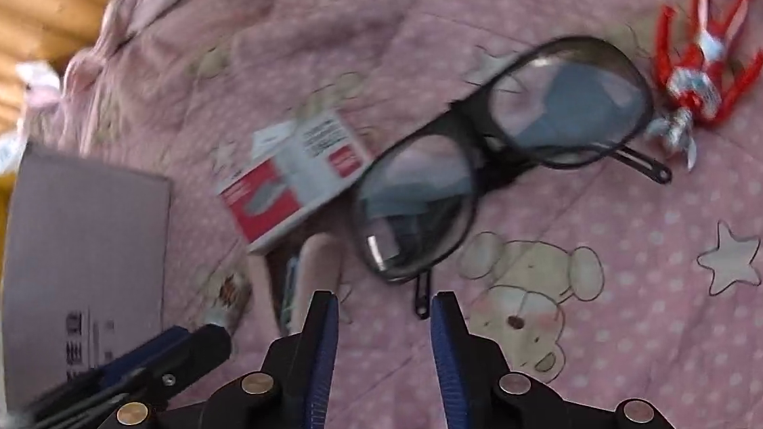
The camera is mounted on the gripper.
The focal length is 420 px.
The red-and-white carton is roughly 67 millimetres across.
The distance between the lens and the red-and-white carton is 185 millimetres.
